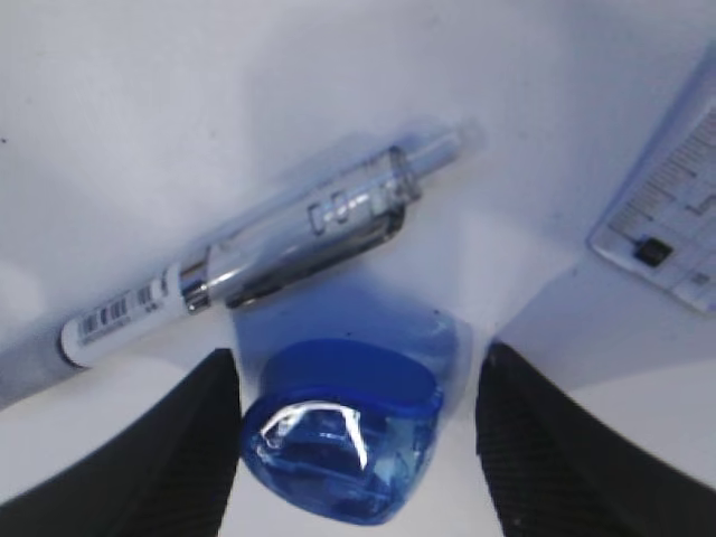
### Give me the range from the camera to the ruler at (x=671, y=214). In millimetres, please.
It's 98 millimetres away.

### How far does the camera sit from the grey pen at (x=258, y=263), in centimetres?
Roughly 10.5 centimetres from the viewpoint.

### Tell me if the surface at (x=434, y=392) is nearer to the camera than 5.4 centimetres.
No.

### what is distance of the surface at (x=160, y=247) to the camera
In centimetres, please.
It's 11.8 centimetres away.

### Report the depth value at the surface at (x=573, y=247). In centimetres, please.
It's 10.5 centimetres away.

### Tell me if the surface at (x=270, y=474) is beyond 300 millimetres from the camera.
No.

